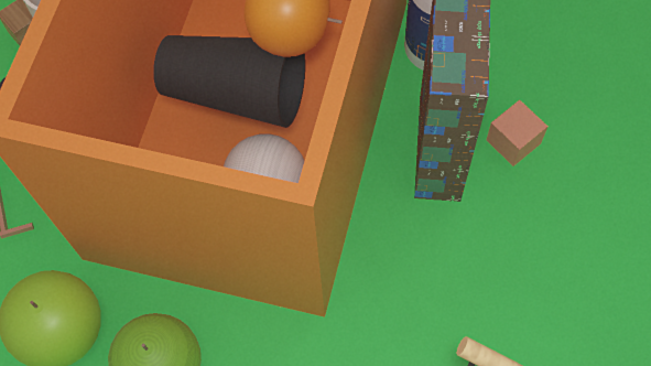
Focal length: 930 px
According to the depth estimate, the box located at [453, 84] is sixty centimetres from the camera.
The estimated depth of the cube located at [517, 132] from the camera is seventy-four centimetres.
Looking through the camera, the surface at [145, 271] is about seventy-three centimetres away.
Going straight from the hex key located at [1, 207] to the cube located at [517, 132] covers forty-two centimetres.
